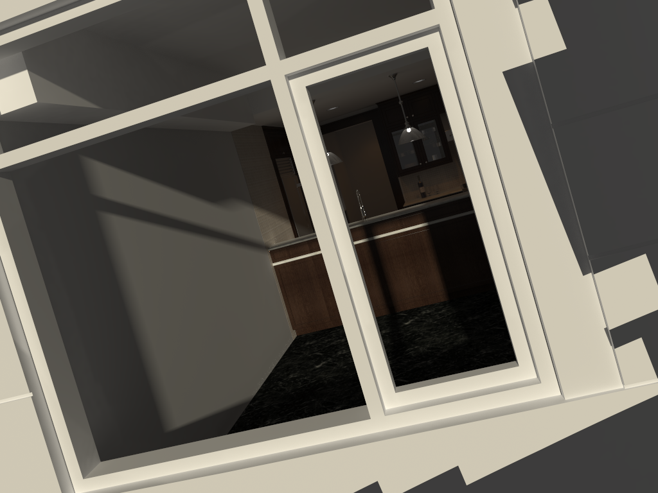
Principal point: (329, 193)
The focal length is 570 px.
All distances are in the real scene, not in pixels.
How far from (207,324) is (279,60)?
2.85 meters

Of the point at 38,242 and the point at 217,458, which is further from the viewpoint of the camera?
the point at 38,242

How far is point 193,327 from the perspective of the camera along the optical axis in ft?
14.4

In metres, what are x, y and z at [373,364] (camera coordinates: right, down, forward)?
(0.20, 0.76, 2.52)

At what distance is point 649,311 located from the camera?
219 centimetres

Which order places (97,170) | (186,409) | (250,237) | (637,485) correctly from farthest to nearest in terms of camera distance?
(250,237) → (186,409) → (97,170) → (637,485)

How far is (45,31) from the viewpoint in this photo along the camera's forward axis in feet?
8.54

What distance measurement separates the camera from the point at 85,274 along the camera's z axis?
3321 mm

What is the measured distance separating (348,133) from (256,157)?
6.32 metres

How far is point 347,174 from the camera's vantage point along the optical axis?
1303cm

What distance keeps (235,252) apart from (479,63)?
3.83m

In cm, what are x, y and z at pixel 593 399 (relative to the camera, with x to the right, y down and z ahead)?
(105, 82, 225)

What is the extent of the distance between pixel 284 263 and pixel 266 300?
2.00 ft

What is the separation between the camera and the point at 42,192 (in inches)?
125

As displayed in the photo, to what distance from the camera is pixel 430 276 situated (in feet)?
20.5

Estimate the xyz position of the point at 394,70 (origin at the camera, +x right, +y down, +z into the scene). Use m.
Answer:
(0.70, -1.32, 6.10)

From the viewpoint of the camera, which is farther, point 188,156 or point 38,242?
point 188,156

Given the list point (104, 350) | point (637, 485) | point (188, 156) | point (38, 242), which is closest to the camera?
point (637, 485)

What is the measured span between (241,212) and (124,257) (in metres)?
2.34

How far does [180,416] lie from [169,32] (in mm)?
2662

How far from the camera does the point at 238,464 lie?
2.56m

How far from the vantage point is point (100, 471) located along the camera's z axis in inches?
109

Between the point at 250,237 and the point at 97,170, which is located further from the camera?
the point at 250,237
